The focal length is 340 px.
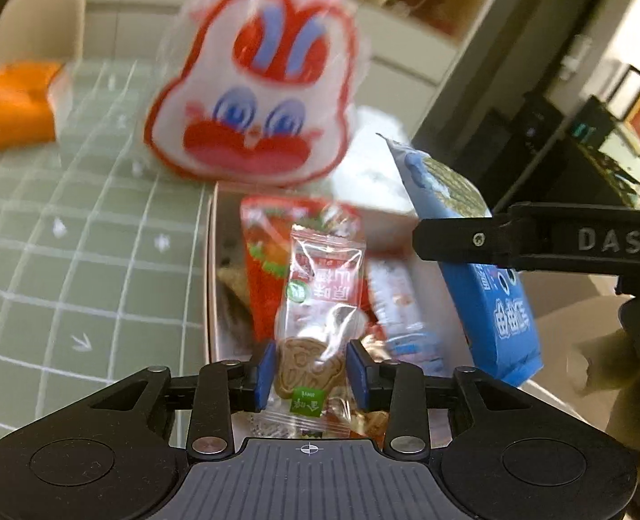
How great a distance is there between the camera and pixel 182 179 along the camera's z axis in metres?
0.319

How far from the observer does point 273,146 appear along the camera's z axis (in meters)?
0.303

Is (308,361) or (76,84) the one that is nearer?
(308,361)

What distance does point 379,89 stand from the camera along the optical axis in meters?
1.176

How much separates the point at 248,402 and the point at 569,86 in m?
2.442

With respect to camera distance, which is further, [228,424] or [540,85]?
[540,85]

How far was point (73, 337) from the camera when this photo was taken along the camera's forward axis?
18.6cm

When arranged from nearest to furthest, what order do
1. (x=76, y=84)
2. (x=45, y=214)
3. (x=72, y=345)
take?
(x=72, y=345)
(x=45, y=214)
(x=76, y=84)

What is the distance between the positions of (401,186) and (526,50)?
2.946 metres

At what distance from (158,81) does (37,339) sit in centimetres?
23.7

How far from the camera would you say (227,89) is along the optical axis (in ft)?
0.811

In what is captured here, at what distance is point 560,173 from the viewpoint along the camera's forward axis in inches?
66.07

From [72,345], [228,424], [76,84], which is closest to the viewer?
[228,424]

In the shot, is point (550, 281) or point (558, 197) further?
point (558, 197)

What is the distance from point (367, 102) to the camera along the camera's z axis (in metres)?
1.219

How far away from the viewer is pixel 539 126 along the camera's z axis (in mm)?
1675

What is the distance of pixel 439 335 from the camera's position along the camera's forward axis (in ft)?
0.909

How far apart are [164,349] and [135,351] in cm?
2.1

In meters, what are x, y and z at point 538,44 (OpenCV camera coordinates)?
(1.948, -1.903, 2.033)

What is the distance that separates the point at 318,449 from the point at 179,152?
288mm

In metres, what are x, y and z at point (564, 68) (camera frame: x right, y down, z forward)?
(1.612, -1.255, 1.486)

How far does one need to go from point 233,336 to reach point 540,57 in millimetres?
3358

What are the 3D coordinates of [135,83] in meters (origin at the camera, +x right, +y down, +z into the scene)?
(-0.268, -0.263, 0.392)
